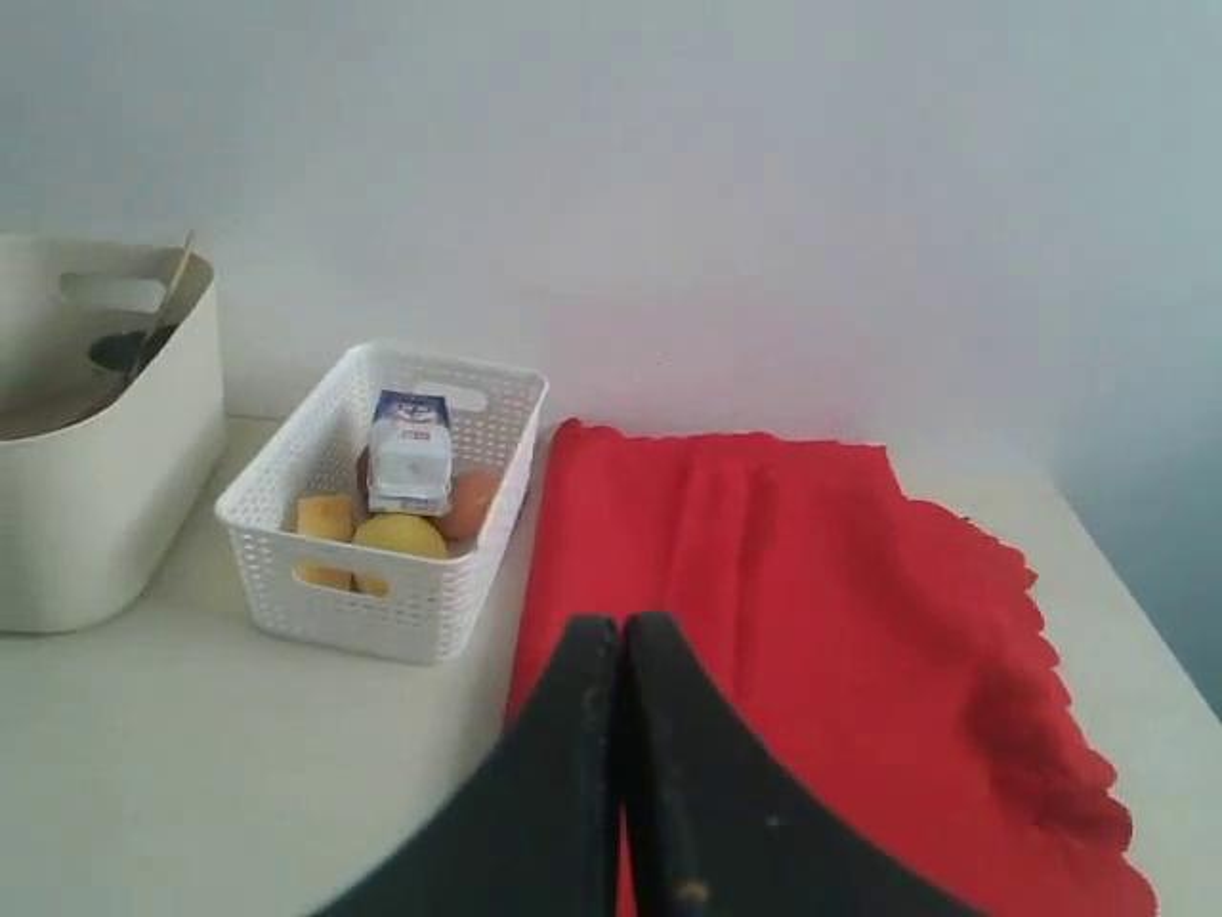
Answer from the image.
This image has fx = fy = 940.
Question: Quick one: in the image, is the milk carton near (407, 449) right of the red cloth near (802, 574) or left of it?
Answer: left

Question: Is the milk carton near (407, 449) thinner than 7 cm in width?
Answer: yes

Question: Pick the white lattice basket near (380, 554) as your reference: is the red cloth near (802, 574) to the left or to the right in the frame?
Answer: right

